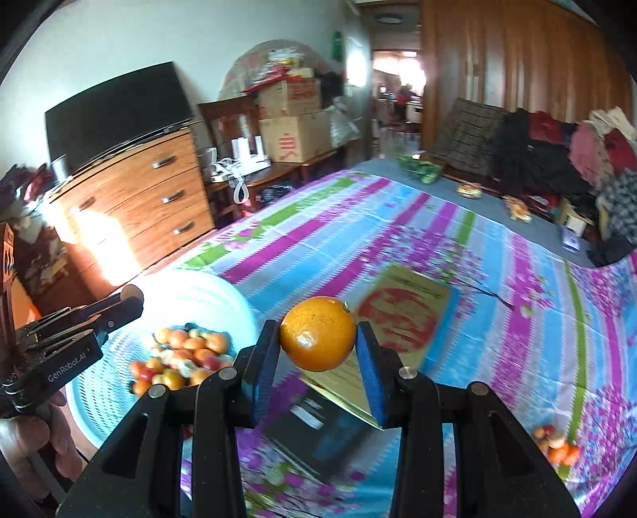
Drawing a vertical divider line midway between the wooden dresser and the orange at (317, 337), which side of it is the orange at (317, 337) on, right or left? Right.
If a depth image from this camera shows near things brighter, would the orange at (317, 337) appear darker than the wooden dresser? No.
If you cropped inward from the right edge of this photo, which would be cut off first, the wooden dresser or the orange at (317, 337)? The orange.
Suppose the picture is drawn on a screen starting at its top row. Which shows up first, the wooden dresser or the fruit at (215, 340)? The wooden dresser.
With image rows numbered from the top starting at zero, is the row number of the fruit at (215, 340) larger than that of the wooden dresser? Yes.
